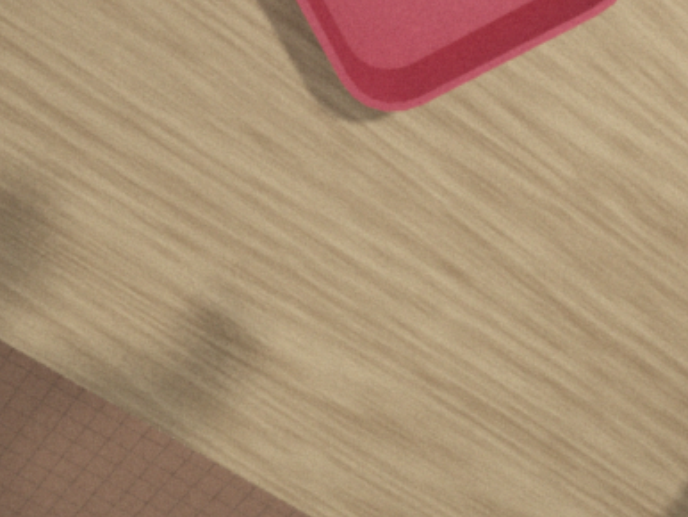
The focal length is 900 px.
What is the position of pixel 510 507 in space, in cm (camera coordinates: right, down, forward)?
(10.2, 15.2, 55.2)

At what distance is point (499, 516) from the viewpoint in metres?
0.555

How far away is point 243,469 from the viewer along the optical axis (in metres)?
0.538

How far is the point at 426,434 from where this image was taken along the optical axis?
20.61 inches

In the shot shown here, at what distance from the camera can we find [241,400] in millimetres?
512

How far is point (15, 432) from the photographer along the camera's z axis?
1382 millimetres

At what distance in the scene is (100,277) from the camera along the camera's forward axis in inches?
18.56

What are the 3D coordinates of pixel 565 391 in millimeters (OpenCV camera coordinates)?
(123, 74, 508)

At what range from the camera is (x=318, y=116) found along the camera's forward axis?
429 mm

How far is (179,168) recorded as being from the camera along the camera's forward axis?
1.448 ft

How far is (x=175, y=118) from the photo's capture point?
429 millimetres

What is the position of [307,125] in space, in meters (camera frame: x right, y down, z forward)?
(-0.018, -0.063, 0.431)
